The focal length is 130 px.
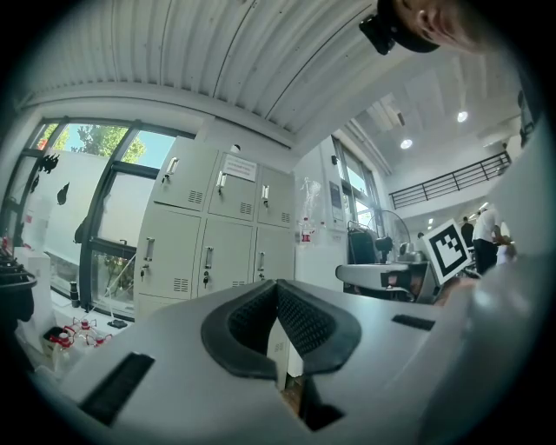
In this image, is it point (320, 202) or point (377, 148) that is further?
point (377, 148)

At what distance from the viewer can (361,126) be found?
11.429 feet

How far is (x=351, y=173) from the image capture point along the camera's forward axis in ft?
11.857

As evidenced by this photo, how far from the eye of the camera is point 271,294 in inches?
3.83

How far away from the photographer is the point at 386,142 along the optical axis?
3.738 meters

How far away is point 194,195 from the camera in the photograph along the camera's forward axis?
0.630m

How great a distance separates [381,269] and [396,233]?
6.143m

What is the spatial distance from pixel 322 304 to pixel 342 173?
3735 mm

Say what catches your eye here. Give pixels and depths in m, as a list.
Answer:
- lockers (208, 234): 0.633 m

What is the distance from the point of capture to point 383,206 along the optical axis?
4535mm

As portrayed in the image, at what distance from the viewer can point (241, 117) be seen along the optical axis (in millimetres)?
1340

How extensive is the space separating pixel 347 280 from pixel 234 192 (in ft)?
2.399

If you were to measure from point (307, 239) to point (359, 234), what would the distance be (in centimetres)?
163.4

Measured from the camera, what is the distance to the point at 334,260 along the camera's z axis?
102.2 cm

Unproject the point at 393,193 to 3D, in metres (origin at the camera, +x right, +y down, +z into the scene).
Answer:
(5.404, -1.167, 4.830)

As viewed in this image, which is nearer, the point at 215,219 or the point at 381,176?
the point at 215,219

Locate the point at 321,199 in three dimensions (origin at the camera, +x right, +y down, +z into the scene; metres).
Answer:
(0.472, -0.198, 1.307)

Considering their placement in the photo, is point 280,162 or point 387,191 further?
point 387,191
